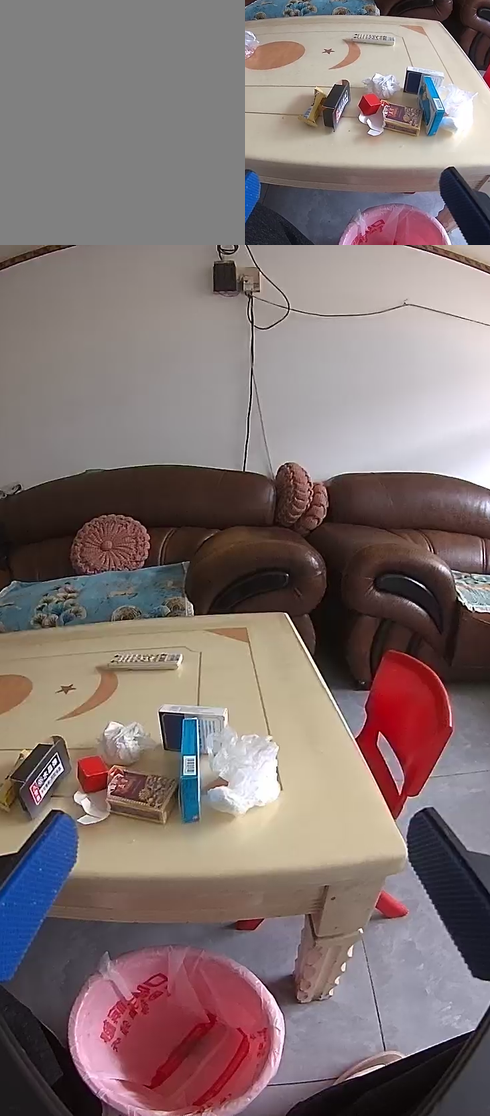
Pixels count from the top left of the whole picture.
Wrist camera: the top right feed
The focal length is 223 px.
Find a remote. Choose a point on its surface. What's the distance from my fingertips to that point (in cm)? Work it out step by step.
Where the fingertips would meet: at (350, 167), depth ≈ 13.1 cm
Remote: at (374, 38), depth ≈ 71.0 cm
Forward = object depth − fingertip depth = 71.0 − 13.1 = 57.9 cm
Right of the fingertips ≈ 7.7 cm
Down from the fingertips ≈ -26.8 cm
Straight-line distance = √(forward² + right² + down²) = √(57.9² + 7.7² + (-26.8)²) = 64.3 cm
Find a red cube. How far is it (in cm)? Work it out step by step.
Position in the image: (369, 104)
Edge pixels: (361, 112), (376, 96)
Size in the image = √((376 − 361)² + (112 − 96)²) = 22 px
Physical size ≈ 4.4 cm
Distance = focal length × physical size / size in the image = 223 × 4.4 / 22 = 44.6 cm
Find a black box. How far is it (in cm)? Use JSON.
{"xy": [336, 108], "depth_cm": 40.3}
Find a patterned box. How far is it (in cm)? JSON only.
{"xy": [402, 118], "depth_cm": 41.9}
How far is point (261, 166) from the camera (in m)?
0.379
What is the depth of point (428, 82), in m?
0.438
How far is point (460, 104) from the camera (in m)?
0.405
